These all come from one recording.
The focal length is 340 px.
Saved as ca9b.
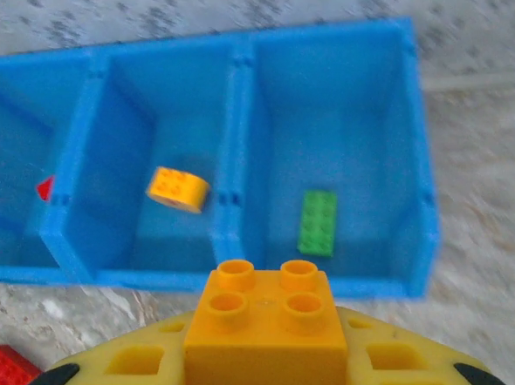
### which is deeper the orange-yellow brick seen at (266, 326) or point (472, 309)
point (472, 309)

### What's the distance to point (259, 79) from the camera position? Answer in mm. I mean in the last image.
337

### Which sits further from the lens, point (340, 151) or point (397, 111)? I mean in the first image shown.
point (340, 151)

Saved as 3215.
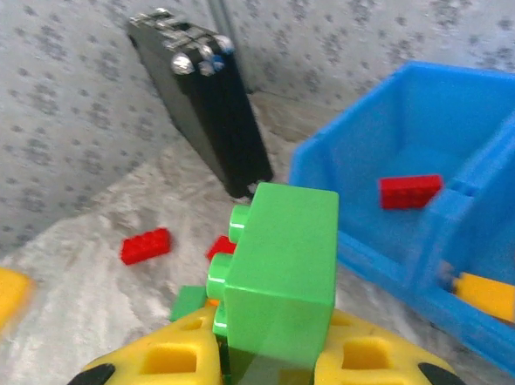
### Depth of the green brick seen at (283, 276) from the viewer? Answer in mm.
59

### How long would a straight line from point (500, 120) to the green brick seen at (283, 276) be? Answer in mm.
398

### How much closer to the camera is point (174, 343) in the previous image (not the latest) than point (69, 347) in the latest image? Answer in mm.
310

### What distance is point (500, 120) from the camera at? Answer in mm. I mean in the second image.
354

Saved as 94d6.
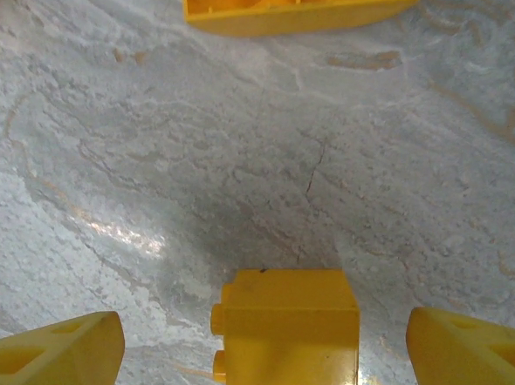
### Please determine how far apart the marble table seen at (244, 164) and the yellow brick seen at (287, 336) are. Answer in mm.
59

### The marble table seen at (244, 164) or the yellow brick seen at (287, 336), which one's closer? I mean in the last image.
yellow brick

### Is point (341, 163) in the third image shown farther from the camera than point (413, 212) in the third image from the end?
Nope

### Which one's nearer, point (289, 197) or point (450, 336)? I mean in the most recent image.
point (450, 336)

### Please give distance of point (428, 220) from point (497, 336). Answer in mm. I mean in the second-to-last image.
89

